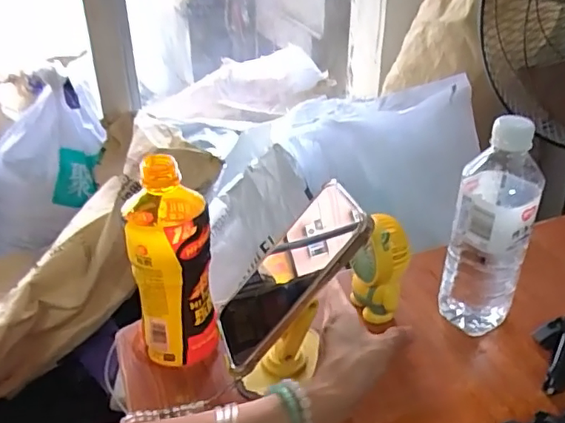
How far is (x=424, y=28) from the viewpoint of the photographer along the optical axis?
1155 millimetres

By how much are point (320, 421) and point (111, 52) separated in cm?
104.1

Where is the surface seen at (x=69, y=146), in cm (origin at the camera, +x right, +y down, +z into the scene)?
(-42.7, -13.1, 112.1)

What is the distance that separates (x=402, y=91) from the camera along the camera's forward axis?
1.14 m

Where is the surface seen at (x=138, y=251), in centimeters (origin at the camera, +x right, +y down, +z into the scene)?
(-11.3, 3.1, 43.2)

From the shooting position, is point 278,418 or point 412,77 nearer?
point 278,418

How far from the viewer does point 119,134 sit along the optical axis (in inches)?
43.87

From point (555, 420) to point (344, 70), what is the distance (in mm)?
1458

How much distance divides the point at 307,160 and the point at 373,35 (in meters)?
0.83

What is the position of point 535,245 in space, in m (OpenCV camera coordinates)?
(0.309, 0.042, 0.654)

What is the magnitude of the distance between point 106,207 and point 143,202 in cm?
42.8

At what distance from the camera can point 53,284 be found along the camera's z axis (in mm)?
762

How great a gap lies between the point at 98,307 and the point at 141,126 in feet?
1.04

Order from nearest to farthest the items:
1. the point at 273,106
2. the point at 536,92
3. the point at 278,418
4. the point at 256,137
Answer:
1. the point at 278,418
2. the point at 536,92
3. the point at 256,137
4. the point at 273,106

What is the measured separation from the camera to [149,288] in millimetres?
455

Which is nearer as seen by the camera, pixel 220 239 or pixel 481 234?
pixel 481 234

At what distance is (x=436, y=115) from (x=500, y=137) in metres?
0.63

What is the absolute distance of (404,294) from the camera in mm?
582

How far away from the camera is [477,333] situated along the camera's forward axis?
53.5 cm

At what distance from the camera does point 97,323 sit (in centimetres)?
87.6

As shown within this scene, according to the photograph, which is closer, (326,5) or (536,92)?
(536,92)

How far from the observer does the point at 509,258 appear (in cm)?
48.1

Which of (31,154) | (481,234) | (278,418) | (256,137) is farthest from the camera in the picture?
(31,154)
